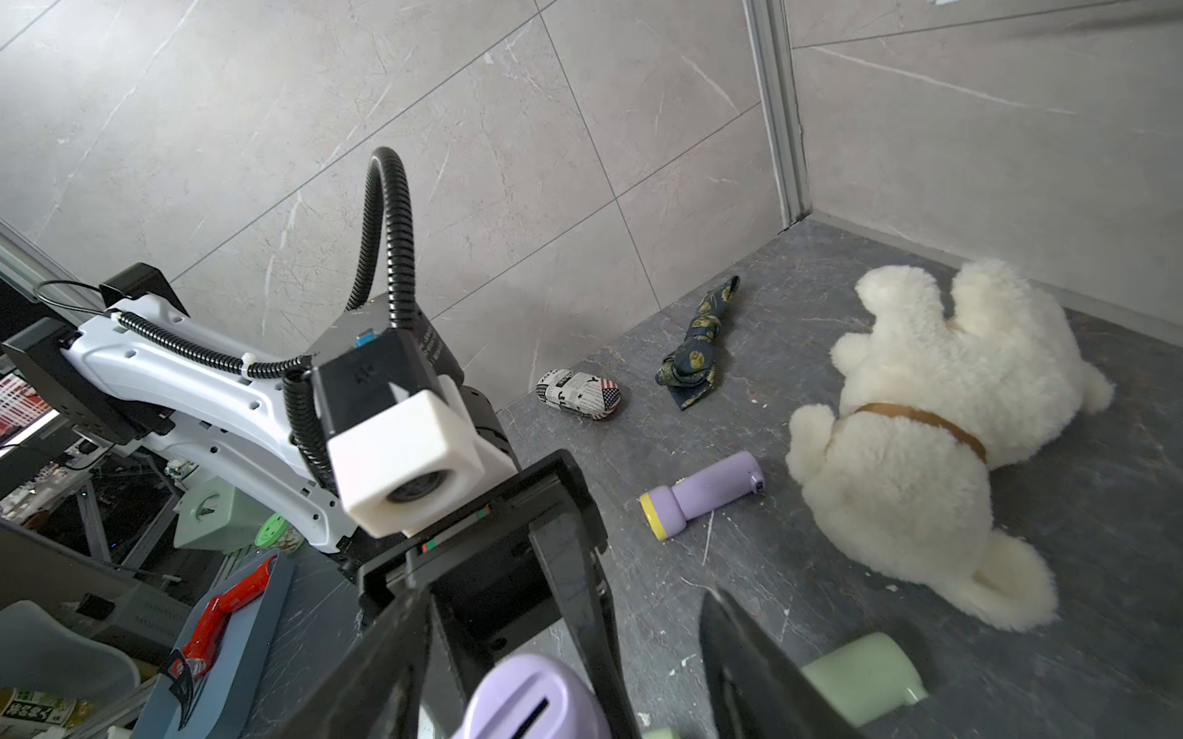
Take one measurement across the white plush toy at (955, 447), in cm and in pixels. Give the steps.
Real size ≈ 22.1 cm
Edge pixels: (894, 576), (1032, 287)
Apparent size = sqrt((1032 - 894)^2 + (576 - 287)^2) = 320 px
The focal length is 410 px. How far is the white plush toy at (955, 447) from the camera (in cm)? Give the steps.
Distance from the camera = focal length * real size / apparent size = 410 * 22.1 / 320 = 28.3 cm
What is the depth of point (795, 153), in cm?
67.3
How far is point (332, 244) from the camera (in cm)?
62.3
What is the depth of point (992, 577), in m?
0.274
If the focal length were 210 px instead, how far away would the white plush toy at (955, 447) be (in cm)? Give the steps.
Distance from the camera = focal length * real size / apparent size = 210 * 22.1 / 320 = 14.5 cm
